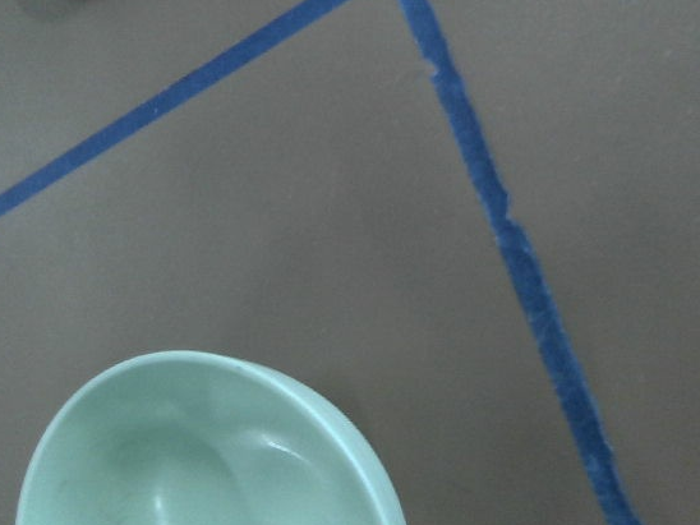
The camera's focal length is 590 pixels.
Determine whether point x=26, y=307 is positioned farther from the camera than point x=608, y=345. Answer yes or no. Yes
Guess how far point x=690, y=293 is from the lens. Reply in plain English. The camera is 17.4 cm from point x=690, y=293.
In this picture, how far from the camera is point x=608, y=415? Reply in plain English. About 18.0 cm from the camera.
